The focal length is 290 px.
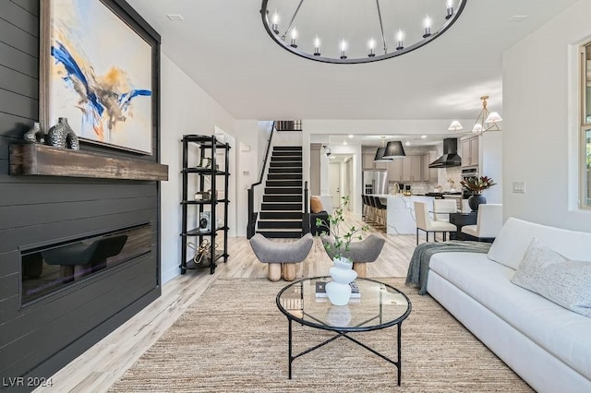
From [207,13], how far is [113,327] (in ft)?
9.40

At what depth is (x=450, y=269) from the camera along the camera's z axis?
106 inches

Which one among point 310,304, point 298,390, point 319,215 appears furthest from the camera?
point 319,215

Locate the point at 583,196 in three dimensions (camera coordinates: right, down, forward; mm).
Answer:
(2674, 4, 2656)

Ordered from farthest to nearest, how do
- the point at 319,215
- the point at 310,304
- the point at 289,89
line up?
the point at 319,215 > the point at 289,89 > the point at 310,304

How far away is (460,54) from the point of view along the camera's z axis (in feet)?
11.3

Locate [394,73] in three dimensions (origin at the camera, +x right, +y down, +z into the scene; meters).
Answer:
(1.38, -1.72, 3.98)

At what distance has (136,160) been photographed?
8.59 feet

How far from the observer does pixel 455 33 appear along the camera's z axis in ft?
9.78

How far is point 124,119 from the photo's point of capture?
8.14 feet

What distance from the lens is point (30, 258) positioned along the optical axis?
5.63ft

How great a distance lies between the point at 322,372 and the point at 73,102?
2.44 m

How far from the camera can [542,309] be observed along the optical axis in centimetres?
173

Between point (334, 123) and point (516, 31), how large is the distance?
3957 millimetres

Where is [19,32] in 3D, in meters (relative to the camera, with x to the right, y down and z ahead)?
(-1.57, -0.93, 1.63)

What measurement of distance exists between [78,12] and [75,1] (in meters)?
0.06

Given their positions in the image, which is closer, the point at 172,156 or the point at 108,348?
the point at 108,348

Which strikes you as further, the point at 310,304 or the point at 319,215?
the point at 319,215

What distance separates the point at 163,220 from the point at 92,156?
162 centimetres

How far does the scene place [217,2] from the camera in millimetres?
2465

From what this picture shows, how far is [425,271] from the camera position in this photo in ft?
10.3

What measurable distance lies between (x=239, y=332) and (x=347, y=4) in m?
2.97

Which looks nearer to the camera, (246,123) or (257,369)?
(257,369)
